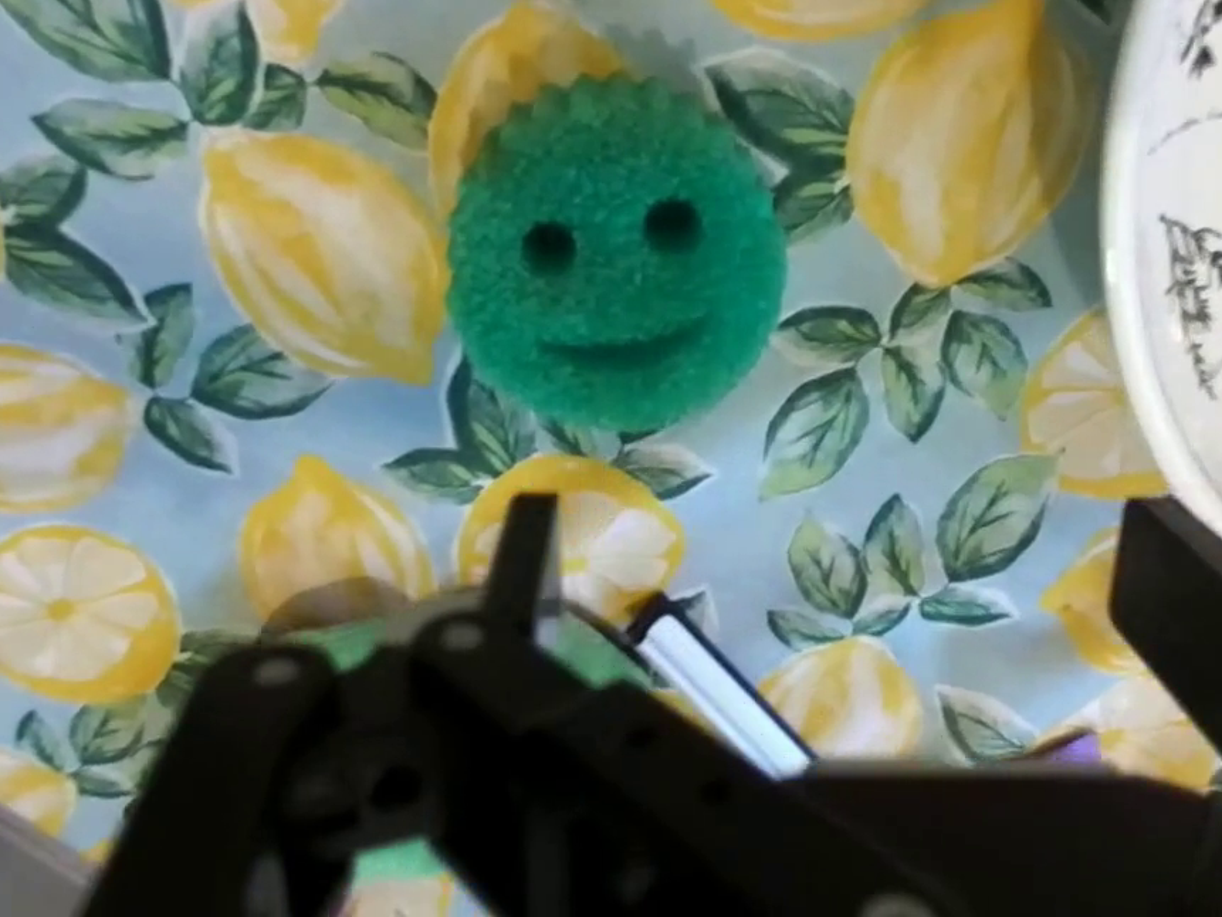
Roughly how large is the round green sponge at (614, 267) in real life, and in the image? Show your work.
True size ≈ 9.6 cm
Endpoints: (592, 426), (641, 81)
Size in pixels = √((641 − 592)² + (426 − 81)²) = 348 px
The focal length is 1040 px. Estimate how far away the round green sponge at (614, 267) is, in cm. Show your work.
Distance = focal length × true size ÷ size in pixels = 1040 × 9.6 ÷ 348 = 28.7 cm
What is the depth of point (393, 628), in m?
0.358
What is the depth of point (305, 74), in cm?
30.2
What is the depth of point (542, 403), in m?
0.300
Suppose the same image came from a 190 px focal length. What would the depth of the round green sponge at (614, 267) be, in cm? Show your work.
Distance = focal length × true size ÷ size in pixels = 190 × 9.6 ÷ 348 = 5.2 cm
